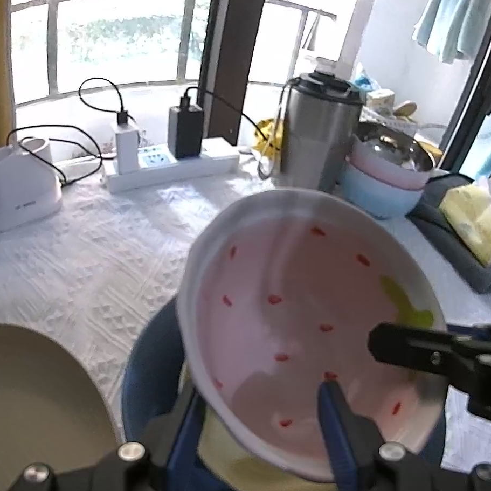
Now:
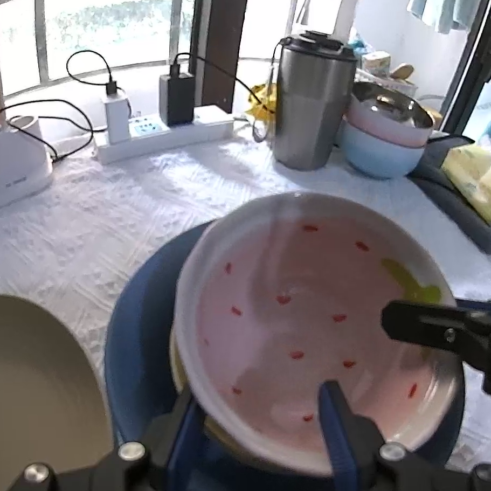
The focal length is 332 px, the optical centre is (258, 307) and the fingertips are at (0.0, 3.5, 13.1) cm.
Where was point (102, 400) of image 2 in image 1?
[113, 430]
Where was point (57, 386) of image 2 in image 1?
[67, 414]
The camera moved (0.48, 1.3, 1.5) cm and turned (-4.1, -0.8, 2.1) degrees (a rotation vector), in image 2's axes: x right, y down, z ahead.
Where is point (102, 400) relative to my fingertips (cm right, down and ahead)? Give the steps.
Match in image 1: (113, 430)
Lens distortion: noticeable, but triangulation still works here
With the camera's turn undone = (113, 430) rotated by (4.1, 0.8, -2.1) degrees = (126, 408)
Disparity in x = 126 - 102 = 24 px
Pixels from centre = 126 - 258 = -132 px
Depth = (focal length * move right - pixels from centre * move ahead) / disparity = (332 * 0.48 - (-132) * 1.5) / 24 = (159.36 - (-198)) / 24 = 357.36 / 24 = 14.9 cm
Right of the camera ~ -7.9 cm
Down from the camera ~ 4.7 cm
Offset = (right, down, depth) - fingertips = (-7.9, 4.7, 14.9) - (0.0, 3.5, 13.1) = (-7.9, 1.2, 1.8) cm
Between the fingers? no
